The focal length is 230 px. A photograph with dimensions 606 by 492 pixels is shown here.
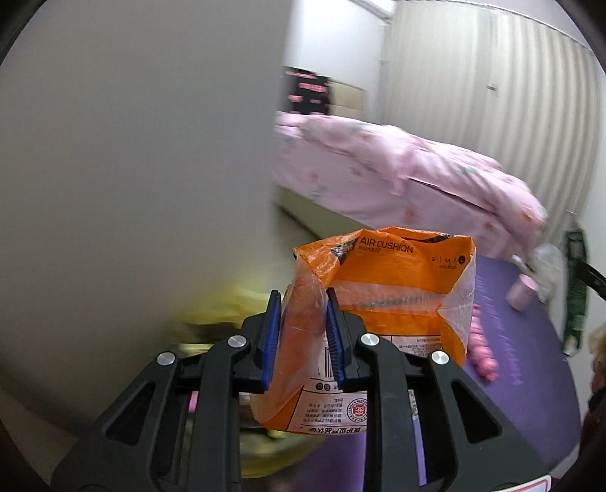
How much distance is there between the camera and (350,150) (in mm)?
910

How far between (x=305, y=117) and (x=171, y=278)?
3.998ft

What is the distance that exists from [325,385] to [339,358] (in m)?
0.050

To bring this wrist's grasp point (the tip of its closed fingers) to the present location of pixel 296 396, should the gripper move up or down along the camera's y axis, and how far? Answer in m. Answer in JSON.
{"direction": "down", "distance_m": 0.043}

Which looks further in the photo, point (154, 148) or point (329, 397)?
point (154, 148)

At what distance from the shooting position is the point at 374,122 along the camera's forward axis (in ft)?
8.663

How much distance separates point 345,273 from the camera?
13.0cm

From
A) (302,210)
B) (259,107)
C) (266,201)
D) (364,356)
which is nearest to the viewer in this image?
(364,356)

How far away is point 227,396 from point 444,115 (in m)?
2.859

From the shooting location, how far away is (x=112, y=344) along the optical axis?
213 millimetres

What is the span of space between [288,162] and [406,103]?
1988mm

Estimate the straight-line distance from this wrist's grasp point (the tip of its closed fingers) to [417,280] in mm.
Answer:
75

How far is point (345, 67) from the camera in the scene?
2.027m

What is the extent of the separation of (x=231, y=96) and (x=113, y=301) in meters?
0.248

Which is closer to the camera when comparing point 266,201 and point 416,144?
point 266,201

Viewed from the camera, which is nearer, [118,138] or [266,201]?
[118,138]

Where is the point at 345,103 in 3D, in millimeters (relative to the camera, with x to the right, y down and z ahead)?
(483, -1481, 2145)

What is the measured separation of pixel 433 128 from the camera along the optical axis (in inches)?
82.39

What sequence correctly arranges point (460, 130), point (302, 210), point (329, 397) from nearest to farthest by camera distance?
point (329, 397) → point (302, 210) → point (460, 130)

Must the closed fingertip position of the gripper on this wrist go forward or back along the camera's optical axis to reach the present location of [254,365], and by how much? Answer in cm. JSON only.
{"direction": "back", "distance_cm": 6.3}

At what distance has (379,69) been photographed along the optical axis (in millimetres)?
2266

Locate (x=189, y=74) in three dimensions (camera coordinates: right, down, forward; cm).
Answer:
(-9.1, -13.8, 13.9)

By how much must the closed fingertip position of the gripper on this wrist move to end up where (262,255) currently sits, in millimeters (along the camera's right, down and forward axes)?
(-50, -17, 180)

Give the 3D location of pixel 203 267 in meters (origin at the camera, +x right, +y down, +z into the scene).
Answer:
(-0.113, 0.029, 0.257)

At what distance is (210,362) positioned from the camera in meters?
0.065

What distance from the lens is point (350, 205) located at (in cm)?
107.0

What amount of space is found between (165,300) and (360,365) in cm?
25.4
